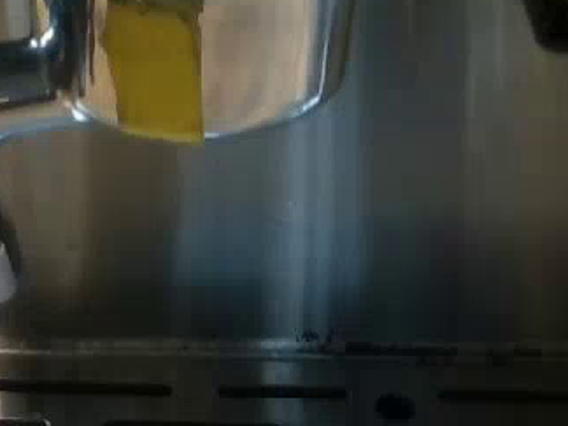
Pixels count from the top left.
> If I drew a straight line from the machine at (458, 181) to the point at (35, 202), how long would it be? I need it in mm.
113 mm
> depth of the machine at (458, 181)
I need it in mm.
291 mm
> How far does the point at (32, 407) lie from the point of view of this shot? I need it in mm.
286 mm
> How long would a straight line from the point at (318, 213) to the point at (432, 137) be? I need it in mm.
36 mm
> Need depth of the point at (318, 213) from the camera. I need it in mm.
294 mm
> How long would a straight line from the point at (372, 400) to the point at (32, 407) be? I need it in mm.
94 mm
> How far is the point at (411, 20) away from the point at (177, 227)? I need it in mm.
82 mm
